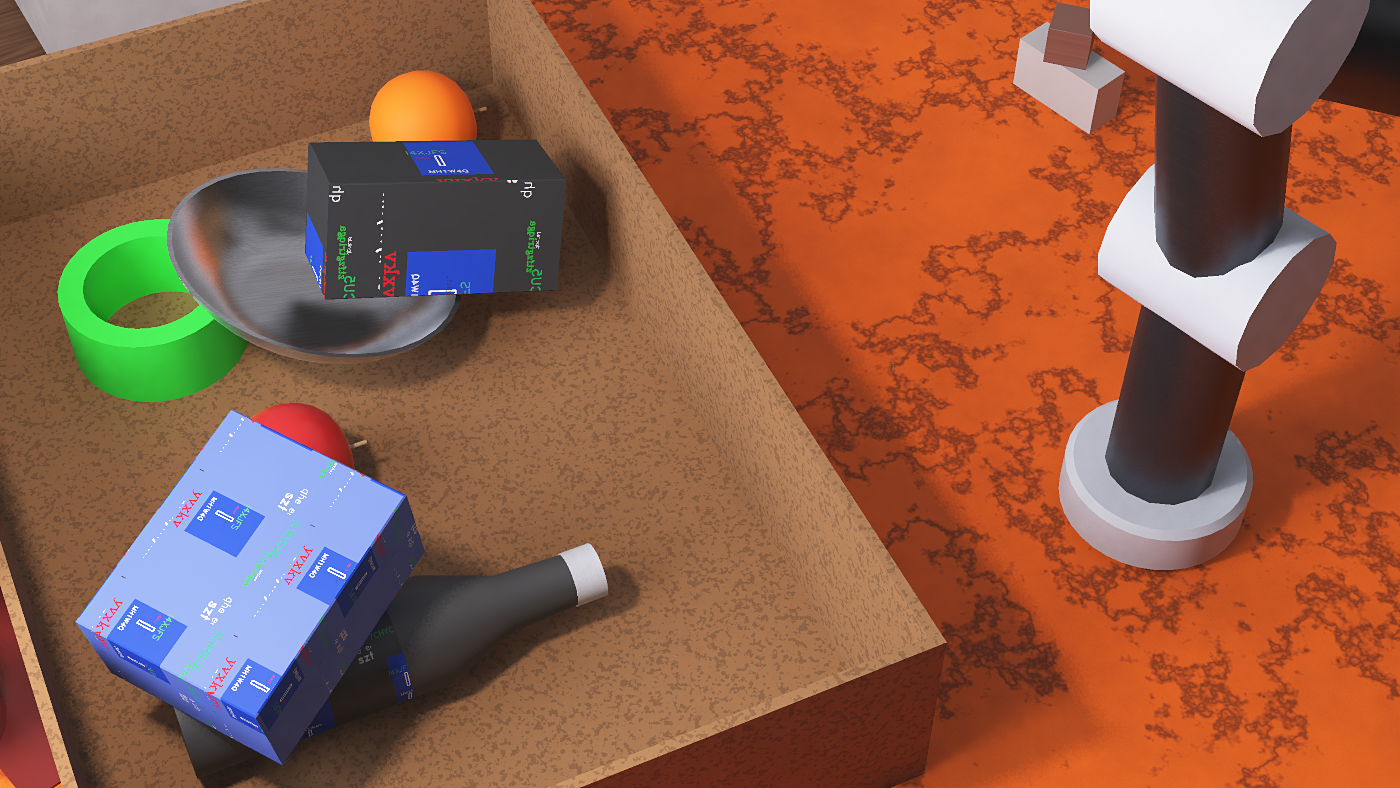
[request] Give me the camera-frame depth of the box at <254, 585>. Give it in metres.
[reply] around 1.01 metres
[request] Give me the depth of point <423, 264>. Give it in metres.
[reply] around 1.22 metres
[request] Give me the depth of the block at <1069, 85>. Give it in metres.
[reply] around 1.42 metres
